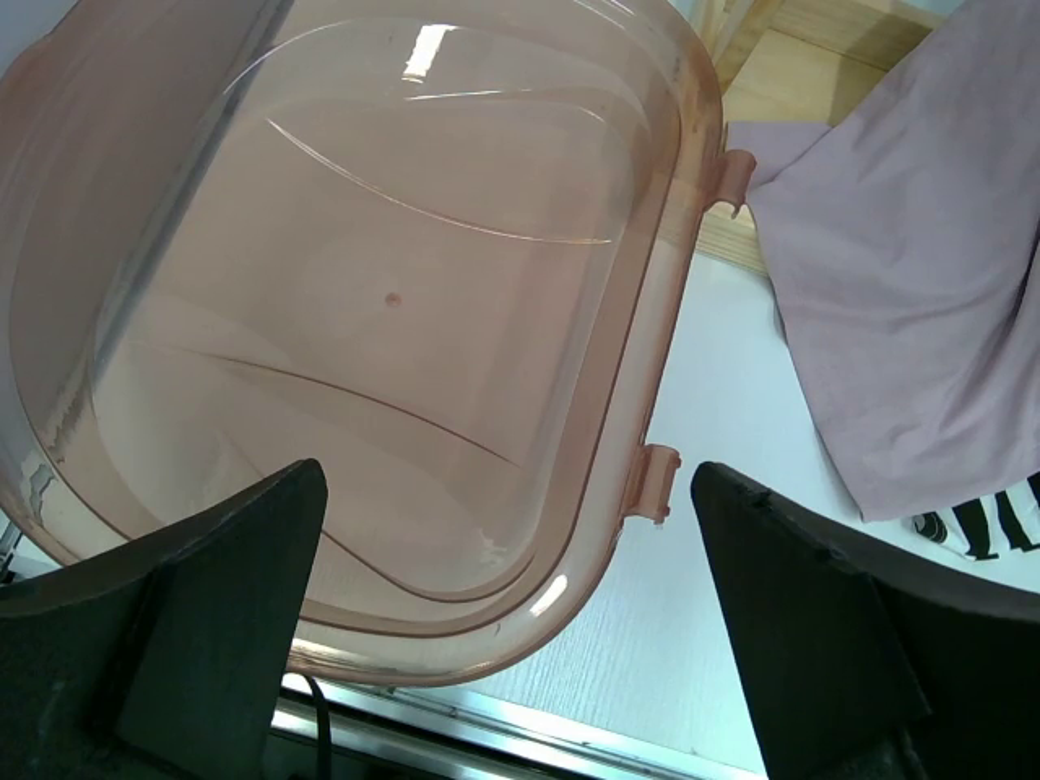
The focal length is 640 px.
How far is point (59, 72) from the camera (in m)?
0.31
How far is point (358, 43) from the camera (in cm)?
43.4
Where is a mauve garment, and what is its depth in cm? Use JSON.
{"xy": [897, 215], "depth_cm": 43.4}
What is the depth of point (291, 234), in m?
0.43
